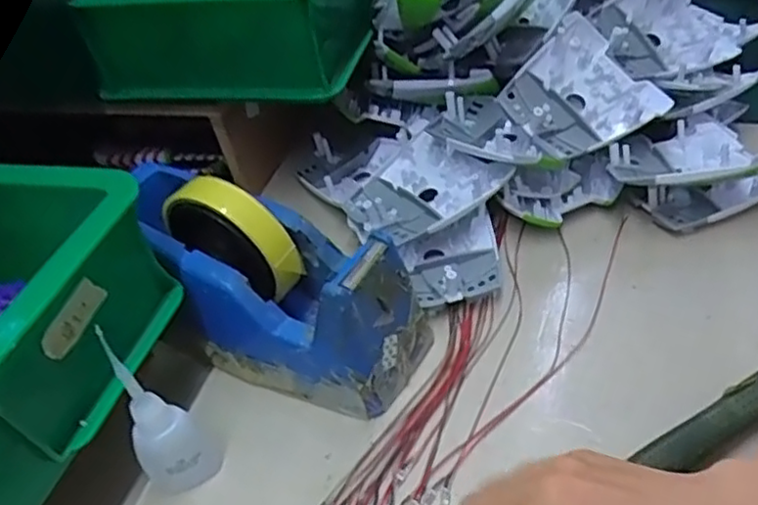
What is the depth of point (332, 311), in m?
0.36
